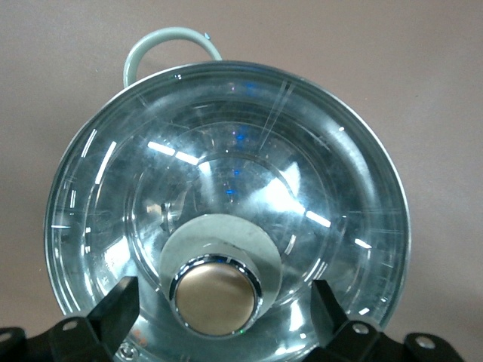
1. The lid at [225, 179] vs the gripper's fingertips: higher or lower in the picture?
higher
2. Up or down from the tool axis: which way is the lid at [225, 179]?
up
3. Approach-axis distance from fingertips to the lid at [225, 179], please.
5.3 cm
